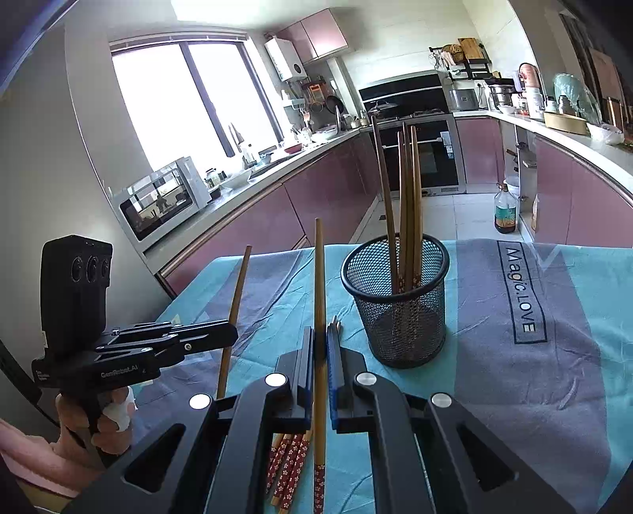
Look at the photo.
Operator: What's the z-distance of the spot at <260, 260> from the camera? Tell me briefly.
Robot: 18.8 inches, roughly.
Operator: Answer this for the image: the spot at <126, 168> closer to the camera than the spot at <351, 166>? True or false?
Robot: true
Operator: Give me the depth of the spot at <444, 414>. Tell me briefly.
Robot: Somewhere near 2.3 inches.
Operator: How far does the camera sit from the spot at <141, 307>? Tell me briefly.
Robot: Estimated at 20.7 inches.
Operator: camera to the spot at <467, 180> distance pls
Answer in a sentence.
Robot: It's roughly 71.0 inches from the lens.
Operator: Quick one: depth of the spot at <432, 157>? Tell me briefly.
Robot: Somewhere near 72.0 inches.
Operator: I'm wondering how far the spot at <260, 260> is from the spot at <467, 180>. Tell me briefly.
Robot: Approximately 84.9 inches.
